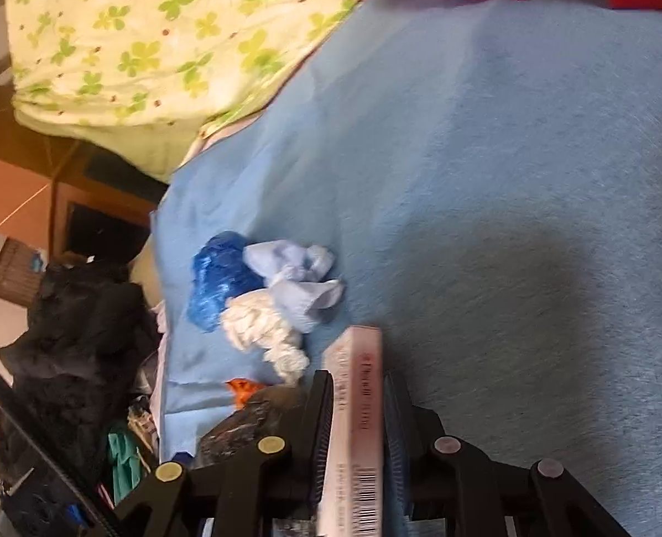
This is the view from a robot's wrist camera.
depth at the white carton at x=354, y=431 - 13.2 cm.
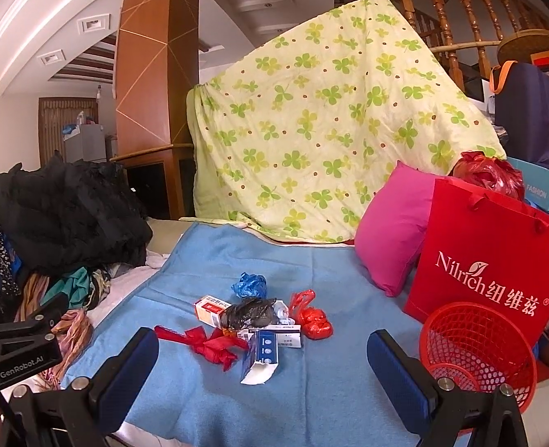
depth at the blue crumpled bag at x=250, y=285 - 60.3 cm.
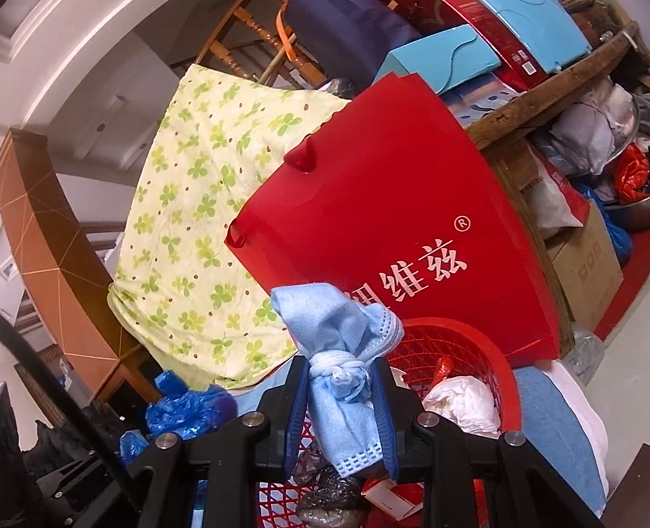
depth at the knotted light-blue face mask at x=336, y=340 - 11.3 cm.
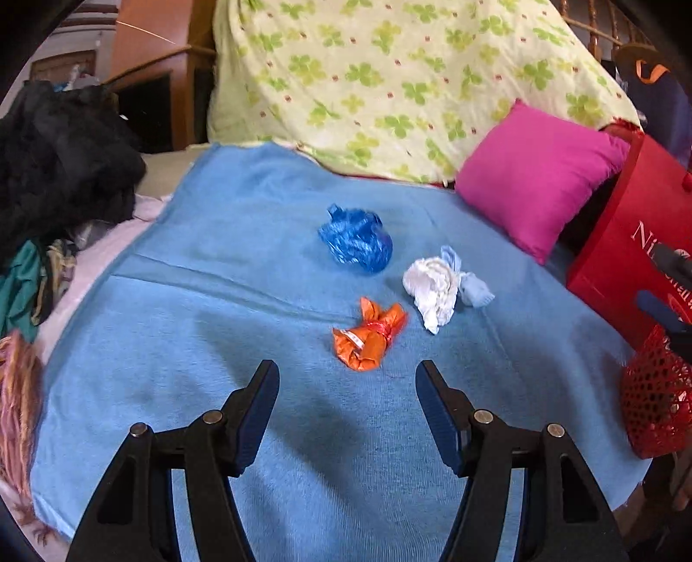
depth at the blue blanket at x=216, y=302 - 26.0 cm.
